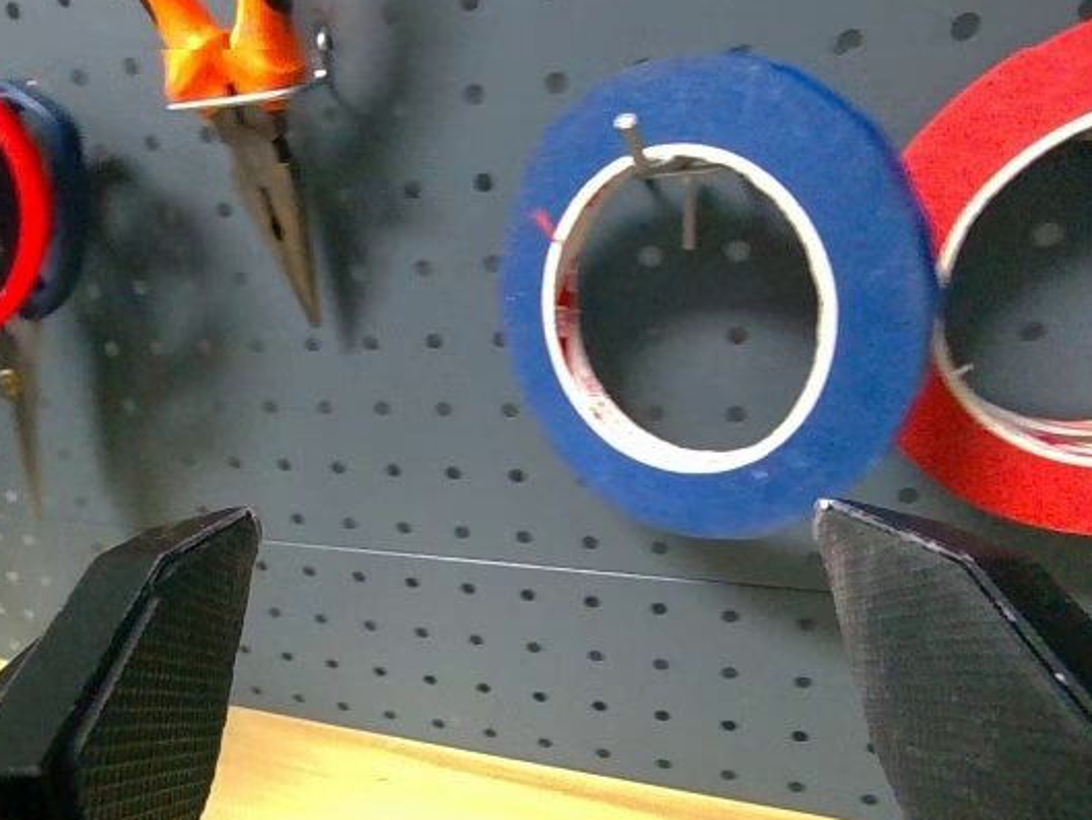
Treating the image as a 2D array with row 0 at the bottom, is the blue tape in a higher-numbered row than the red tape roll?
Yes.
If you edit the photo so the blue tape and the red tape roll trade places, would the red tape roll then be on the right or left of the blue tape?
Left.
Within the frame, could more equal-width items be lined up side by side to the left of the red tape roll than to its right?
Yes.
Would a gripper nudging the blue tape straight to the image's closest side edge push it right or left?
Right.
